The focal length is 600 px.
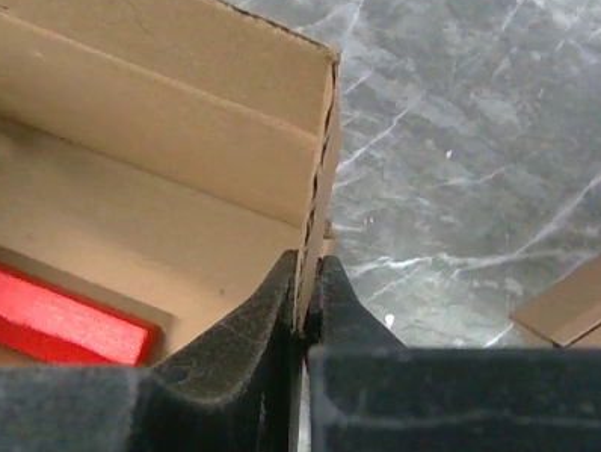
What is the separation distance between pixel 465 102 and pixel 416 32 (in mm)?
38

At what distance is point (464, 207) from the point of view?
251 millimetres

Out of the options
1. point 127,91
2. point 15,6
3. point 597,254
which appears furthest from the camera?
point 597,254

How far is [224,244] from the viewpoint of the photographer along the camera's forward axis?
25.7cm

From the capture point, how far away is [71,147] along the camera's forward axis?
0.26 meters

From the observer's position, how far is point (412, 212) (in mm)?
254

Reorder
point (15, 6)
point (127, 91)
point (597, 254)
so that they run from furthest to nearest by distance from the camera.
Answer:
point (597, 254) > point (127, 91) > point (15, 6)

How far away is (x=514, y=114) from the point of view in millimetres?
249

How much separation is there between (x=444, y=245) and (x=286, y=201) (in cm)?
7.8

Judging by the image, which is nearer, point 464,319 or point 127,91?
point 127,91

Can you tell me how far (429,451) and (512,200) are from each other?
0.23 metres

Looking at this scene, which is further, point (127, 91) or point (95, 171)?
point (95, 171)

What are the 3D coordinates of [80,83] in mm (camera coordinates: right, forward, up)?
(-62, 169, 40)

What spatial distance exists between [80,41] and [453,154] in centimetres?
16.5

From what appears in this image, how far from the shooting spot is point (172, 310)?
25.9cm

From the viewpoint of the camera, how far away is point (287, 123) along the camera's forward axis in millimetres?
136

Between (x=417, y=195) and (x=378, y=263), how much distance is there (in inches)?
1.33

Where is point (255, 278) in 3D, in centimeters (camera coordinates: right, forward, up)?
(-1.9, 25.6, -2.2)

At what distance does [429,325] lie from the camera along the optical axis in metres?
0.25

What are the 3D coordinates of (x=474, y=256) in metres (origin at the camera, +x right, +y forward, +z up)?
(0.074, 0.250, -0.013)

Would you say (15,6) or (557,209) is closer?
(15,6)

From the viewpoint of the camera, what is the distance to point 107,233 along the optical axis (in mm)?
262
